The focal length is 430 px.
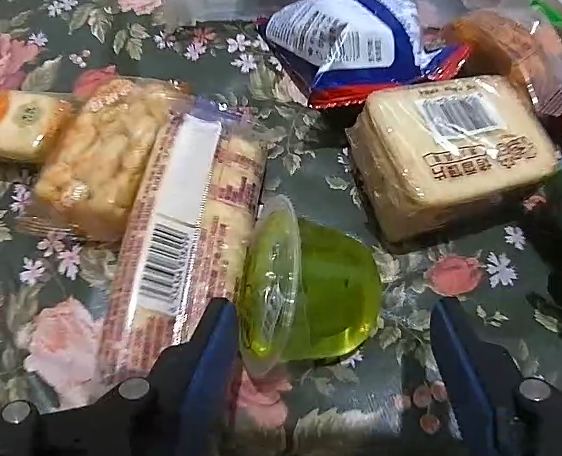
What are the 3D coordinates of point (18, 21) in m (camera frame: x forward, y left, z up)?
(0.222, 0.183, 0.132)

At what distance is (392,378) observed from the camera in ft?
0.449

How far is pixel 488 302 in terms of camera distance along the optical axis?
0.501ft

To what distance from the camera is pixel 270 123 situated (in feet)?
0.643

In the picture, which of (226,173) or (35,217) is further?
(35,217)

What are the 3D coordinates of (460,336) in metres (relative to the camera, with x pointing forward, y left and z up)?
(0.091, -0.041, -0.026)

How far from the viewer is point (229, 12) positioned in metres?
0.222

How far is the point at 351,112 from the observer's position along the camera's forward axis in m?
0.197

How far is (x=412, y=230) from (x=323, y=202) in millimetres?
40

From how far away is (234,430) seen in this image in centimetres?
13.4

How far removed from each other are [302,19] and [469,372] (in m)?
0.173

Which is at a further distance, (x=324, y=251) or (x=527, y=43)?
(x=527, y=43)

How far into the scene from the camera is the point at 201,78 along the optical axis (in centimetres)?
21.3

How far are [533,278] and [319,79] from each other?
12.2 cm

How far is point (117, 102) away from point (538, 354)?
0.664 feet

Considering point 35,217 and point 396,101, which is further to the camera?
point 35,217

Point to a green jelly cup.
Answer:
[312,291]

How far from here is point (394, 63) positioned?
16.7 cm
